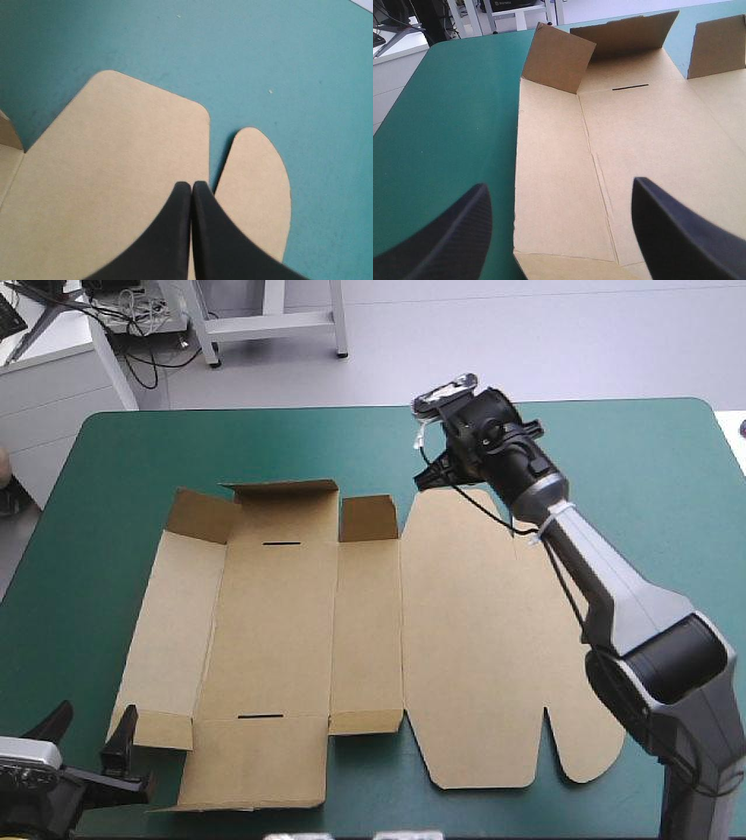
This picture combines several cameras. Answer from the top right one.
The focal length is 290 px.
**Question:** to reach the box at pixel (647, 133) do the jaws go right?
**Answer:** Yes.

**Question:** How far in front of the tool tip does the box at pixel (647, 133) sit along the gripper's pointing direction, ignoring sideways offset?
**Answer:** About 254 millimetres.

